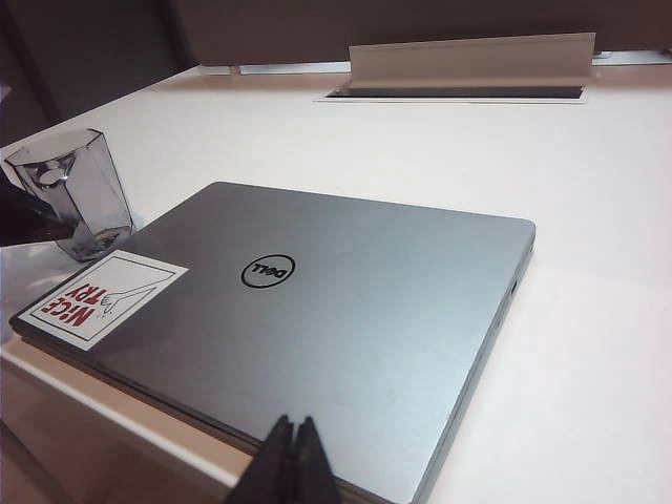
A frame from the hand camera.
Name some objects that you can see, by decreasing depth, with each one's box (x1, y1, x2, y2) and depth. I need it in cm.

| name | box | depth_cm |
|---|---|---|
| clear drinking glass | [5, 129, 133, 261] | 39.5 |
| gray laptop | [12, 183, 534, 503] | 28.4 |

